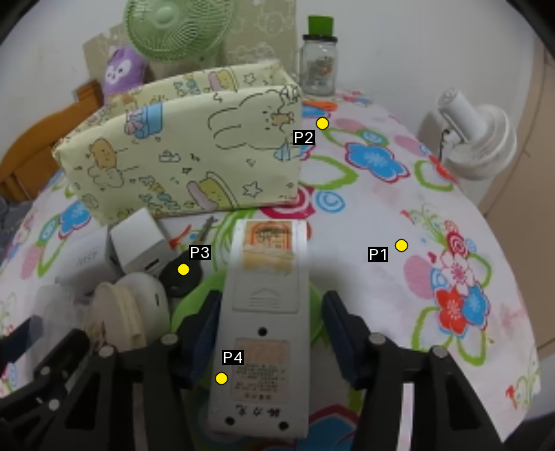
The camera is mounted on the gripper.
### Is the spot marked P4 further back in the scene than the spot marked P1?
no

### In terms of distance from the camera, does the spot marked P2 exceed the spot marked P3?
yes

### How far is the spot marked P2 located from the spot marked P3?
279mm

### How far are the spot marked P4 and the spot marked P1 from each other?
156mm

